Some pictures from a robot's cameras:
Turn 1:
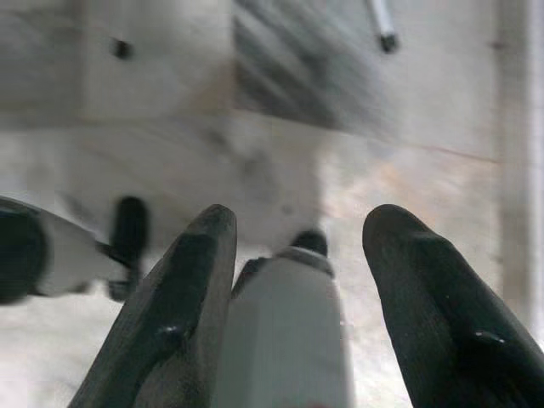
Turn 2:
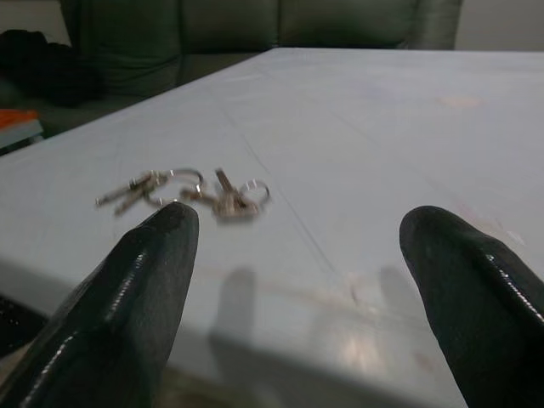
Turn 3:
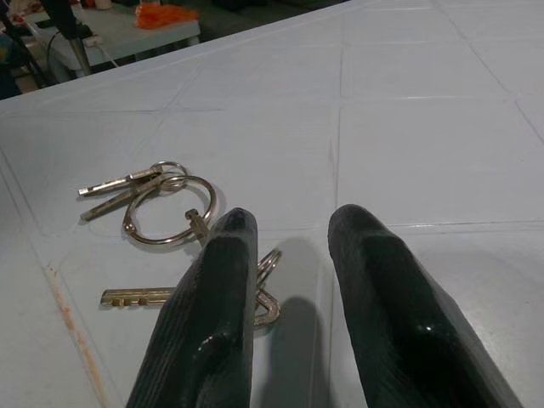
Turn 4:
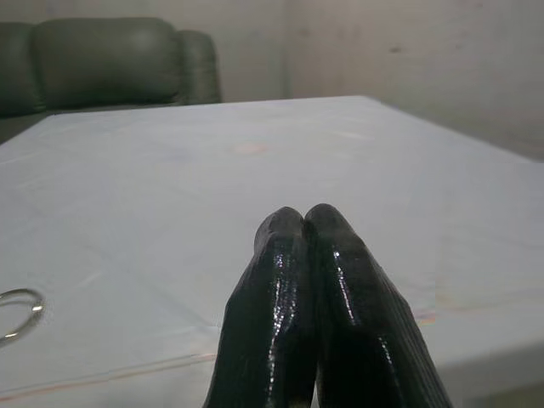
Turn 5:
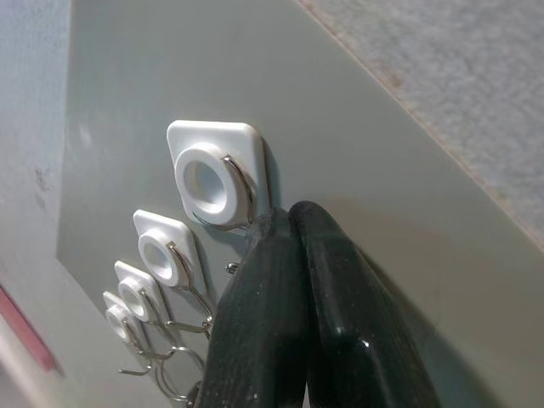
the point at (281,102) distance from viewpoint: 94 millimetres
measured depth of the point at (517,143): 71 millimetres
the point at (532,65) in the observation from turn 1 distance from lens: 569 millimetres
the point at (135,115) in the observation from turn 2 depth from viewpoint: 400 millimetres
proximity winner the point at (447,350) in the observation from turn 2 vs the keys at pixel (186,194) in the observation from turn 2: the point at (447,350) in the observation from turn 2
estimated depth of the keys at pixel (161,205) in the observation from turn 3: 157 millimetres
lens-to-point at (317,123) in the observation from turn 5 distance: 91 millimetres
